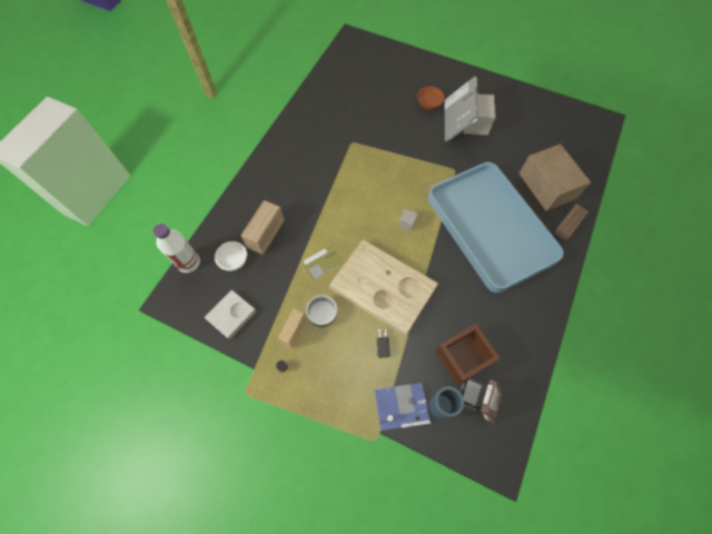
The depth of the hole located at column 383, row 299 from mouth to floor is 2.1 cm.
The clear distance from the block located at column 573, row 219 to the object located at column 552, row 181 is 1.9 cm.
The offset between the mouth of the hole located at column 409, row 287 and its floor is 1.3 cm.
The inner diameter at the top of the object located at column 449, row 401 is 4.3 cm.
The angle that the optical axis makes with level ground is 66 deg.
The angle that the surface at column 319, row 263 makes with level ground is 0 deg.
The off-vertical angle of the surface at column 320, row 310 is 90 deg.
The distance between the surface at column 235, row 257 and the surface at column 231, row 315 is 14.4 cm.
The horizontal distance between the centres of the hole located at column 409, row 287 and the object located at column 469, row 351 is 18.6 cm.
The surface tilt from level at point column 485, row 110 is 1 deg.
